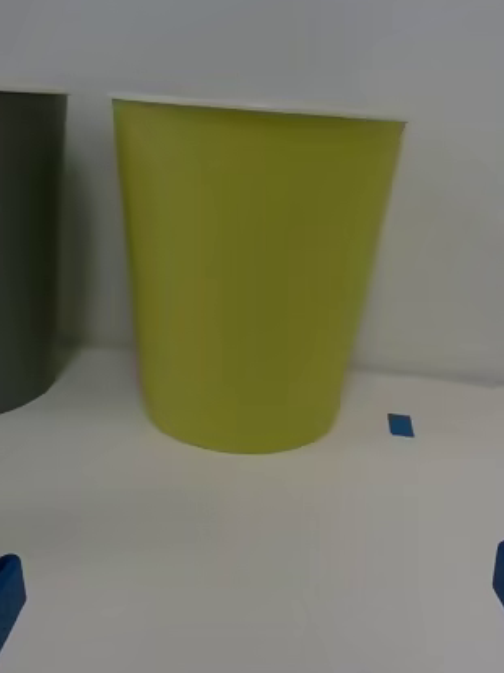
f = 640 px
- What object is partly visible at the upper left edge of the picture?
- A dark gray tapered container
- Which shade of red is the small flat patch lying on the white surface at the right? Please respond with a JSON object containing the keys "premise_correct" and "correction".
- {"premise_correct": false, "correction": "The small flat patch is blue, not red."}
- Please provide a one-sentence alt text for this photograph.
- A yellow-green tapered container stands on a white surface beside a partly visible dark gray one, with a small blue patch to the right.
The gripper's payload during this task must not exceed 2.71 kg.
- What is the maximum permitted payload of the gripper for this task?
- 2.71 kg
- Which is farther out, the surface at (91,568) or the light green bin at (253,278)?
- Between the surface at (91,568) and the light green bin at (253,278), the one lying at greater depth is the light green bin at (253,278).
